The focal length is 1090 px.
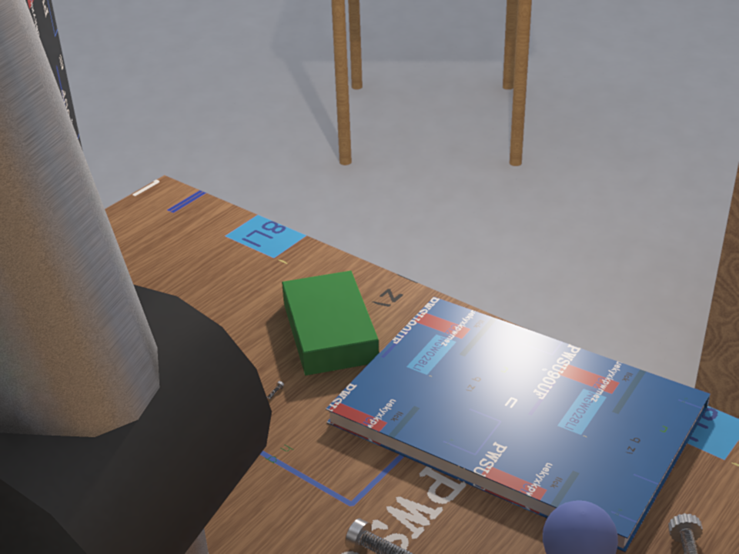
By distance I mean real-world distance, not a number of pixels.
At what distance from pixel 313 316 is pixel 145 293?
0.329 meters

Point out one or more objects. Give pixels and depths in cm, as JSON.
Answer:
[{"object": "box", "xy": [329, 322], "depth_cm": 79.9}]

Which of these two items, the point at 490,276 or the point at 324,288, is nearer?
the point at 324,288

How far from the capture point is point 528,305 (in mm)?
2005

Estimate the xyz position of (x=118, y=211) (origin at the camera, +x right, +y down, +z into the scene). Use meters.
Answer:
(-0.225, -0.059, 0.974)

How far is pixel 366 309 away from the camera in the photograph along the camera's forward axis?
0.810 m

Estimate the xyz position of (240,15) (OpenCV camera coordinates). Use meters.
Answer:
(-0.374, -0.761, 3.164)

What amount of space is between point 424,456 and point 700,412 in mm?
194

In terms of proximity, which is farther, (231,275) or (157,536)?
(231,275)

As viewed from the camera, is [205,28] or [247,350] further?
[205,28]

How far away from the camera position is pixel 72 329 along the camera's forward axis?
15.78 inches

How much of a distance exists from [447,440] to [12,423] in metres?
0.356

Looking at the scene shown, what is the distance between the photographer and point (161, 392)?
444 millimetres

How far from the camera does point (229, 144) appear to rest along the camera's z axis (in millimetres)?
2536

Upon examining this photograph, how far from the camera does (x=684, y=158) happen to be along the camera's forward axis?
242.6cm

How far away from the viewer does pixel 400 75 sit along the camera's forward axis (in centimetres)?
280.6

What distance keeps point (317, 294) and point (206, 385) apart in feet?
1.212

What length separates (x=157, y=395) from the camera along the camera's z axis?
1.451 feet
